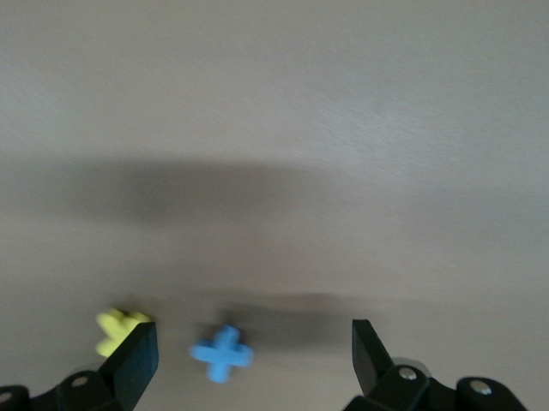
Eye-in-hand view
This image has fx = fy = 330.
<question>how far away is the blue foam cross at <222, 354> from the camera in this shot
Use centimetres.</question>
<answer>17.6 cm.</answer>
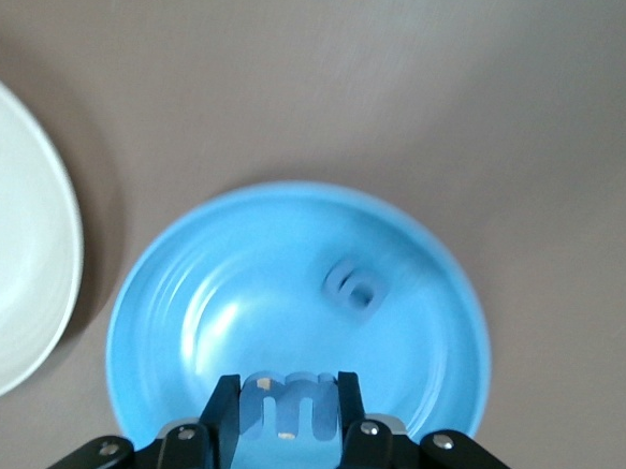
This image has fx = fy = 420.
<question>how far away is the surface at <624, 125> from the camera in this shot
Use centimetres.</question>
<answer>21.0 cm.</answer>
